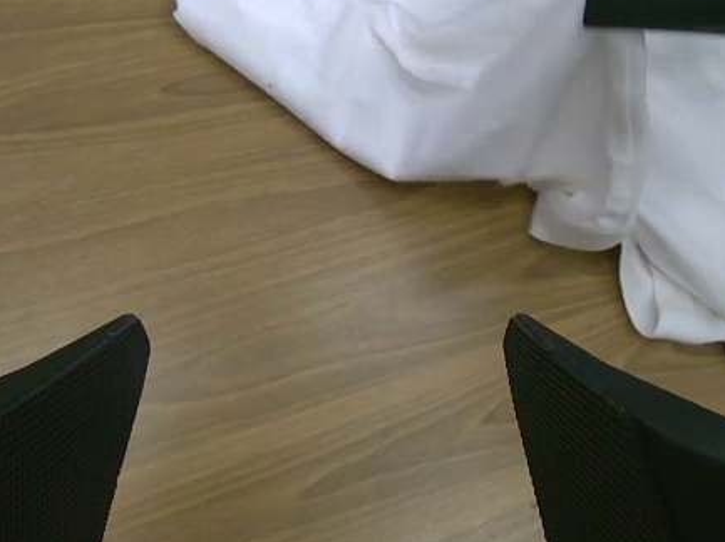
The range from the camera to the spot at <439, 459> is 0.328 metres.
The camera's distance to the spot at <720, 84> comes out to 0.418 metres.
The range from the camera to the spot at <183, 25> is 0.339 metres.
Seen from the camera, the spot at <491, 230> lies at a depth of 0.365 metres.
